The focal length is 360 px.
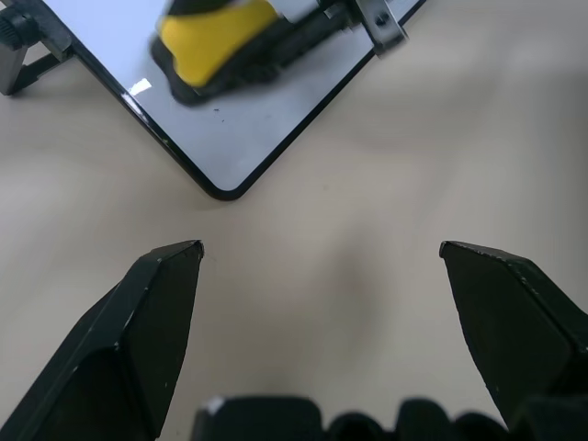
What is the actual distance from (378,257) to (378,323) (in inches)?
1.33

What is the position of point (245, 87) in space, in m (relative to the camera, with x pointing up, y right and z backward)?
(0.072, -0.026, -0.190)

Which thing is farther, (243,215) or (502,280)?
(243,215)

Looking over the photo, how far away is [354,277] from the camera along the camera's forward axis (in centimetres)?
16.7

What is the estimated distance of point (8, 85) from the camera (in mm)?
183

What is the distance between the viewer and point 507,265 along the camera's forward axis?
0.245 feet

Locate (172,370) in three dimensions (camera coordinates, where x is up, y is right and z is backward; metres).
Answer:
(-0.031, -0.026, -0.077)

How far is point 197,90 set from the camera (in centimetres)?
14.7

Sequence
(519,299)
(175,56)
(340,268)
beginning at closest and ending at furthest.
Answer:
(519,299) < (175,56) < (340,268)

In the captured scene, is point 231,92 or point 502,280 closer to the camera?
point 502,280

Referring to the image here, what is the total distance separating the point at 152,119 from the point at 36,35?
54mm

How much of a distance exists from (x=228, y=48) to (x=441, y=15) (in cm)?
22.9

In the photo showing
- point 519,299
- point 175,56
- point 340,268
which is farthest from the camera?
point 340,268

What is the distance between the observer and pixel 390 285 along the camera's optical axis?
0.16 m

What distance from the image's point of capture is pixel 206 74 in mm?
142

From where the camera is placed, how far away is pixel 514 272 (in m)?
0.07

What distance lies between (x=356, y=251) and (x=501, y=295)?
10.1 cm

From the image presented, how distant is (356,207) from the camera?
19.0cm

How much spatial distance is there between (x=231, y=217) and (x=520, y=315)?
0.14 m

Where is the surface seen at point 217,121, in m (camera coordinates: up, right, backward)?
(0.051, -0.038, -0.180)

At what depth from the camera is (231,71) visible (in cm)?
14.5

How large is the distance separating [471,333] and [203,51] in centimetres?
13.3

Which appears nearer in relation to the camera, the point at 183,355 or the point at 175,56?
the point at 183,355
